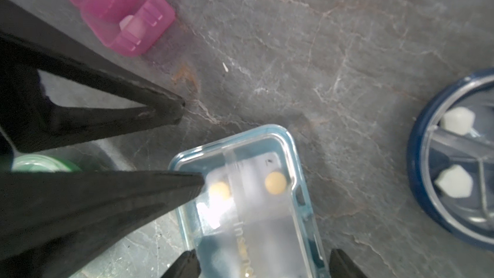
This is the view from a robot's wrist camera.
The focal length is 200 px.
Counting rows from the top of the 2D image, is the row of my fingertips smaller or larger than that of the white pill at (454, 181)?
Larger
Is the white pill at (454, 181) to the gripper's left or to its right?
Right
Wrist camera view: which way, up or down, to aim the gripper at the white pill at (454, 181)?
Up
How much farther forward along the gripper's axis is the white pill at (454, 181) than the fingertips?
0.6 inches
